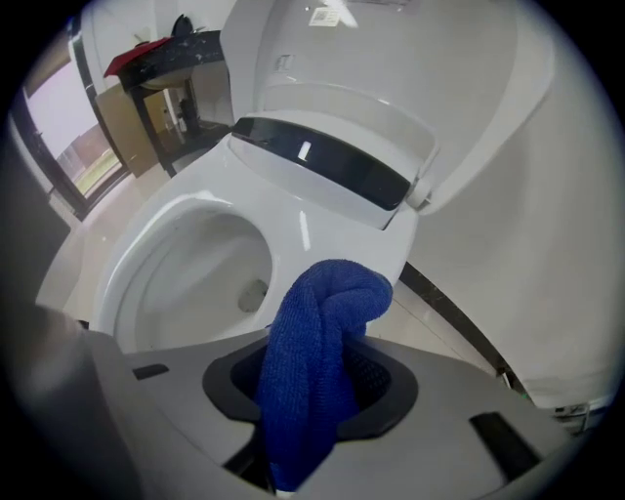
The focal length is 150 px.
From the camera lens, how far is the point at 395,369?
1.98 inches

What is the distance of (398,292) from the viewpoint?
2.919ft

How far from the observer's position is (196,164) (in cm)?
20.0

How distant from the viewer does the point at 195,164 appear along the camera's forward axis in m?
0.200

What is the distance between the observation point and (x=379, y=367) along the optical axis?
0.056 meters

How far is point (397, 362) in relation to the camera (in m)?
0.053
